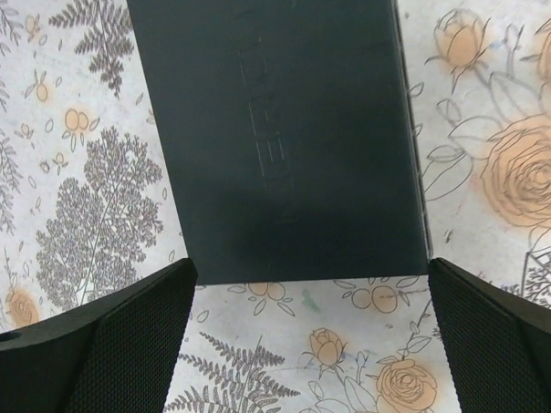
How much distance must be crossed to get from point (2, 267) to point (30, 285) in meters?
0.026

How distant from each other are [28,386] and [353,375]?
14.5 cm

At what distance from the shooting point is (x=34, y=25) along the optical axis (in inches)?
8.58

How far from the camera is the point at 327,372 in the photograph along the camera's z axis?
0.607 ft

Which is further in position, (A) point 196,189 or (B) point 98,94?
(B) point 98,94

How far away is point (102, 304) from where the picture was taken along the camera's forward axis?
0.101 meters

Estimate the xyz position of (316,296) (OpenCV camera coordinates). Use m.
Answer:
(0.019, 0.042, 0.179)

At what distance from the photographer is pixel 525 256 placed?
13.7 cm

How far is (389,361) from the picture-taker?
170 mm

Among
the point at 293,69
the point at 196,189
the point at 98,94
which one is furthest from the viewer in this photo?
the point at 98,94

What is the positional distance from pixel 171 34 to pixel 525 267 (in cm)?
16.0

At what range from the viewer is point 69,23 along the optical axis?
20.8 cm

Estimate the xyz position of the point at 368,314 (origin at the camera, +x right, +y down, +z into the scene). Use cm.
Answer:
(4.1, 4.8, 17.0)

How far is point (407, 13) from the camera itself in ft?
0.454

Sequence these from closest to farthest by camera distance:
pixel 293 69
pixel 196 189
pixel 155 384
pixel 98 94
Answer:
pixel 155 384
pixel 293 69
pixel 196 189
pixel 98 94

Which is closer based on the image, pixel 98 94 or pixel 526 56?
pixel 526 56

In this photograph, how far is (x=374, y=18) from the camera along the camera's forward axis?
4.71 inches

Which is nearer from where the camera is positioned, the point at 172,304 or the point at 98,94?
the point at 172,304

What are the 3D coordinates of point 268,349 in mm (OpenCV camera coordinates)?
(-3, 72, 197)

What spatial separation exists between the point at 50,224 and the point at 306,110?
186mm

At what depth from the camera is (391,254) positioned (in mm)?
142

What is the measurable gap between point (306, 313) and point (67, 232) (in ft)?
0.496

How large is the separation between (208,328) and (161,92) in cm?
12.1
